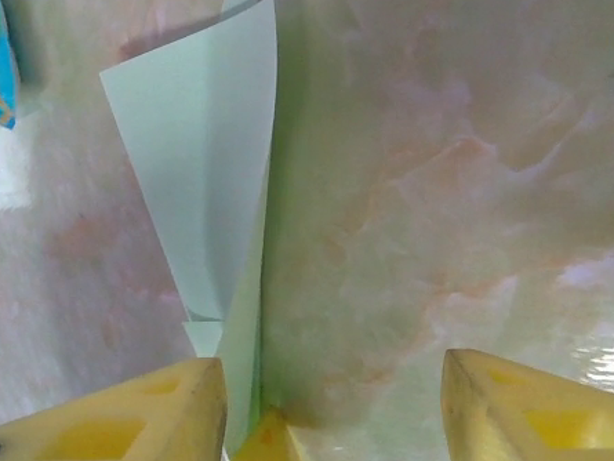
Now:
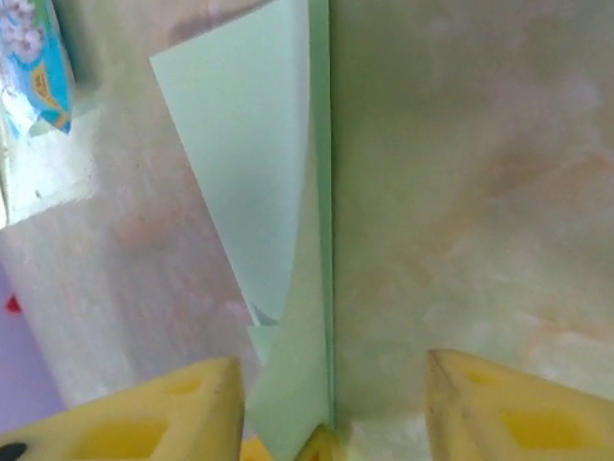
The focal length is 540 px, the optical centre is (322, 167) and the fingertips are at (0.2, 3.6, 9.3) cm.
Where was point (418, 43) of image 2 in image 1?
[335, 50]
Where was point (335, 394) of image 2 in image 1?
[262, 370]
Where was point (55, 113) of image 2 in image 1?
out of view
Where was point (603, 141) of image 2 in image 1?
[473, 130]
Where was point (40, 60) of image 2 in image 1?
out of view
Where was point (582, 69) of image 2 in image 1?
[458, 72]
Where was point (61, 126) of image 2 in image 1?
[5, 123]
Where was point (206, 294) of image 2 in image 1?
[142, 287]
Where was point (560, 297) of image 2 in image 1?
[446, 263]
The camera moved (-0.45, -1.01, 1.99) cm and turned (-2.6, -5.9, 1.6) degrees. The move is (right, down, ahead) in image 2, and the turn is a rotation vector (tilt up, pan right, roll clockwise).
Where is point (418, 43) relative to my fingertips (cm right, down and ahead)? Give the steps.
Same point in image 1: (335, 50)
Lens distortion: small
With the camera's turn undone = (335, 50) rotated by (2.6, 5.9, -1.6) degrees = (388, 22)
Disparity in x = 388 - 418 = -30 px
Pixels from centre = 388 - 322 = 66 px
Depth = (focal length · move right - pixels from centre · move ahead) / disparity = (540 · (-0.45) - 66 · 1.99) / (-30) = (-243 - 131.34) / (-30) = -374.34 / (-30) = 12.5 cm
Right of the camera = (x - centre x) · depth / focal length = (418 - 322) · 12.5 / 540 = 2.2 cm
Down from the camera = (y - centre y) · depth / focal length = (43 - 167) · 12.5 / 540 = -2.9 cm
Offset = (right, down, depth) - fingertips = (2.2, -2.9, 12.5) - (0.2, 3.6, 9.3) = (2.0, -6.5, 3.2) cm
Would the fingertips close on that exact spot? no
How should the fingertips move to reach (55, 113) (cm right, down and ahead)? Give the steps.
Same point in image 1: out of view, so can't triangulate
Depth ≈ 24.9 cm
Right of the camera = (x - centre x) · depth / focal length = (55 - 322) · 24.9 / 540 = -12.3 cm
Down from the camera = (y - centre y) · depth / focal length = (113 - 167) · 24.9 / 540 = -2.5 cm
Offset = (right, down, depth) - fingertips = (-12.3, -2.5, 24.9) - (0.2, 3.6, 9.3) = (-12.5, -6.1, 15.6) cm
Would the fingertips close on that exact spot? no
